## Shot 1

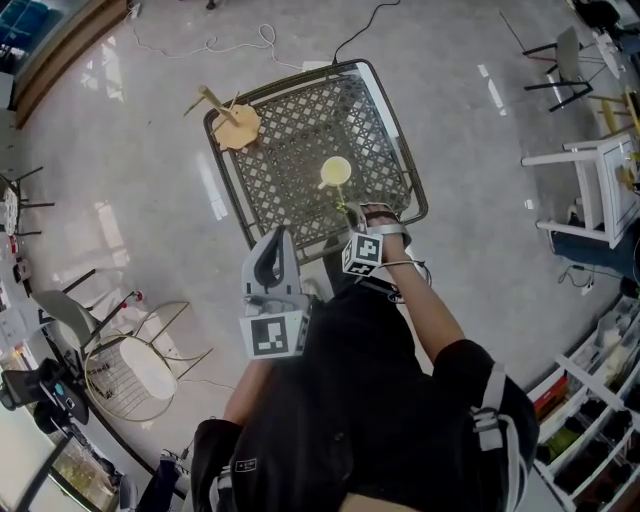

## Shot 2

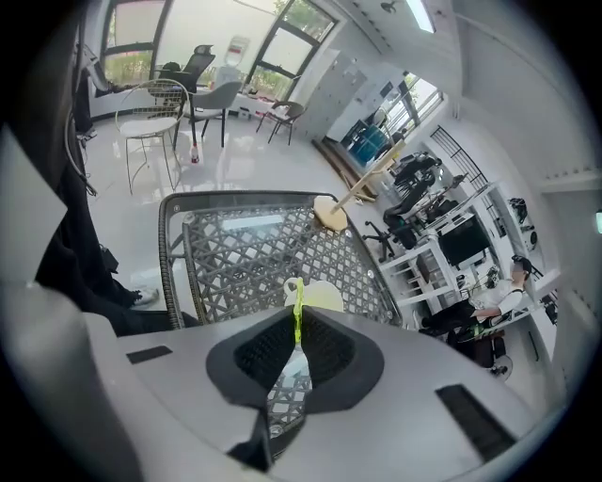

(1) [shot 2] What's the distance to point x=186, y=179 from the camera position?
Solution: Point x=186, y=179 lies at roughly 1.00 m from the camera.
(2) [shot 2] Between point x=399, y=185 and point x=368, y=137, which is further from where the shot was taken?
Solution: Ranking point x=368, y=137 and point x=399, y=185 by depth, the farther comes out as point x=399, y=185.
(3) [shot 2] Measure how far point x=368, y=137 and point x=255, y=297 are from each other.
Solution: Point x=368, y=137 and point x=255, y=297 sit about 3.95 m from each other.
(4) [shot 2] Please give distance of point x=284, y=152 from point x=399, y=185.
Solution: A straight line from point x=284, y=152 to point x=399, y=185 would be 3.34 m long.
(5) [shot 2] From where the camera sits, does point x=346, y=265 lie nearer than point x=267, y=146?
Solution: yes
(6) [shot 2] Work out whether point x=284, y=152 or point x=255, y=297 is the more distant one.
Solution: Measured from the camera, the farther of point x=284, y=152 and point x=255, y=297 is point x=284, y=152.
